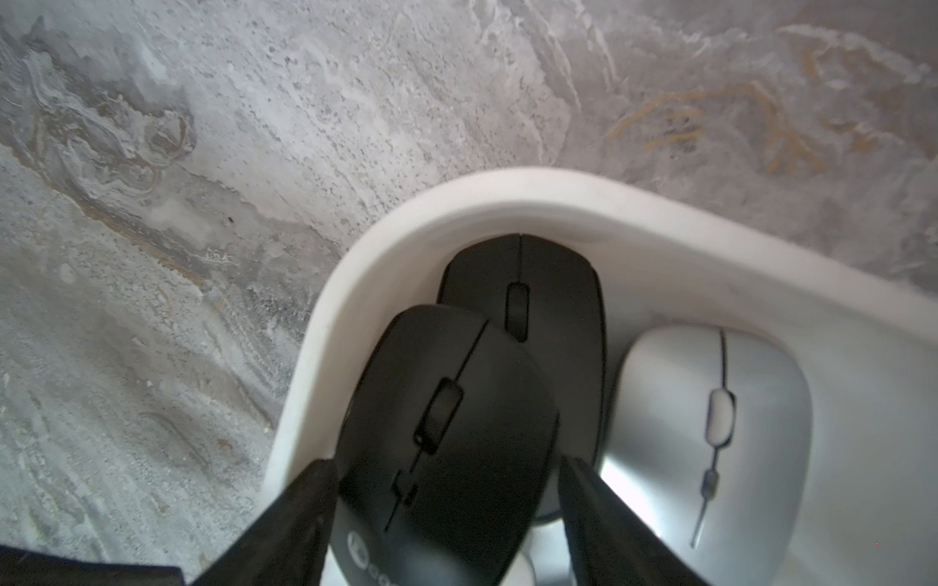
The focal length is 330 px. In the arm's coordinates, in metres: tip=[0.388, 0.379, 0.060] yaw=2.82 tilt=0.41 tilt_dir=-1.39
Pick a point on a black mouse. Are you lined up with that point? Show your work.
Black mouse: pixel (444, 450)
Spot straight below the gripper: (452, 475)
Offset right in the image ≈ 0.001 m
Offset up in the image ≈ 0.016 m
Image right, in the arm's axes = (cos(yaw), sin(yaw)) = (cos(2.82), sin(2.82)) = (-0.949, 0.316)
Image up, in the arm's axes = (-sin(yaw), cos(yaw)) = (-0.316, -0.949)
Move = offset right × image right + offset up × image up = 0.001 × (-0.949, 0.316) + 0.016 × (-0.316, -0.949) = (-0.006, -0.015) m
New position = tip + move = (0.388, 0.379) + (-0.006, -0.015) = (0.382, 0.364) m
Distance to move = √((-0.006)² + (-0.015)²) = 0.016 m
Lined up (within 0.02 m)? 0.016 < 0.02, so yes
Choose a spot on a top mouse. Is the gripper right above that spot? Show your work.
Top mouse: pixel (516, 277)
Spot straight below the gripper: (452, 475)
Offset right in the image ≈ 0.016 m
Offset up in the image ≈ 0.053 m
Image right, in the arm's axes = (cos(yaw), sin(yaw)) = (cos(2.82), sin(2.82)) = (-0.949, 0.316)
Image up, in the arm's axes = (-sin(yaw), cos(yaw)) = (-0.316, -0.949)
Move = offset right × image right + offset up × image up = 0.016 × (-0.949, 0.316) + 0.053 × (-0.316, -0.949) = (-0.032, -0.045) m
New position = tip + move = (0.388, 0.379) + (-0.032, -0.045) = (0.356, 0.334) m
Distance to move = √((-0.032)² + (-0.045)²) = 0.055 m
Lined up (within 0.02 m)? 0.055 ≥ 0.02, so no
